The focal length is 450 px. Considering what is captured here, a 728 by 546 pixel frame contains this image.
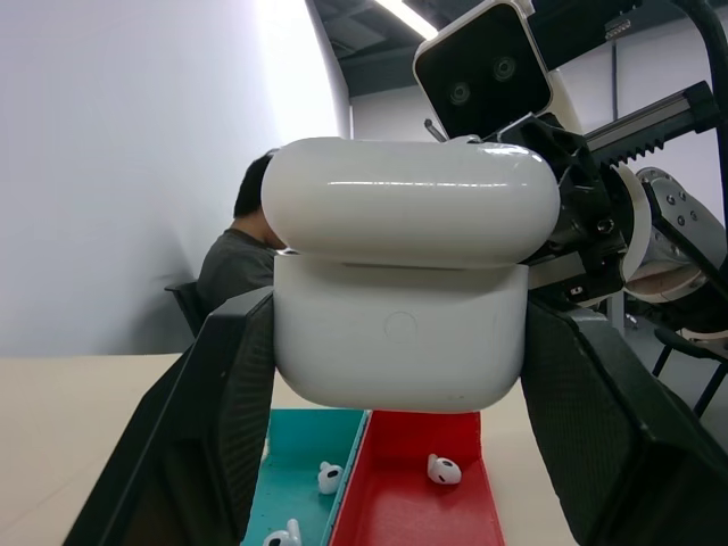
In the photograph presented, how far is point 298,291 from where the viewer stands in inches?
3.45

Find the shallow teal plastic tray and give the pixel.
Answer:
(297, 477)

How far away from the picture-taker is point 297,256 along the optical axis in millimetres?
88

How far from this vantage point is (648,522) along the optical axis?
0.065 m

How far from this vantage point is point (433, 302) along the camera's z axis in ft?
0.278

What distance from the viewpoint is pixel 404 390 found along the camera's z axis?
0.086 metres

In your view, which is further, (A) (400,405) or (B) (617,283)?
(B) (617,283)

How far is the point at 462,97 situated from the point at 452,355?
0.107 metres

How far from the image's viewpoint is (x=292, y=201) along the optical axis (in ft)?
0.252

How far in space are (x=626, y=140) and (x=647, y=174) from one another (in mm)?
54

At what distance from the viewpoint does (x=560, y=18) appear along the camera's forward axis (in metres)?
0.142

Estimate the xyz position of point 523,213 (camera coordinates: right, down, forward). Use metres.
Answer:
(0.027, -0.010, 0.074)

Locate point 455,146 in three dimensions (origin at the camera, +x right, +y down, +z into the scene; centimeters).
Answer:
(1.7, -2.2, 7.9)

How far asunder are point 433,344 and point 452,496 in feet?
0.810

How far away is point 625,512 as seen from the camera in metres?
0.066

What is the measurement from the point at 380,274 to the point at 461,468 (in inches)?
10.91

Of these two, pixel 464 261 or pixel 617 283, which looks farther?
pixel 617 283

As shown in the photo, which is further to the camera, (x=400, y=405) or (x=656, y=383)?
(x=400, y=405)
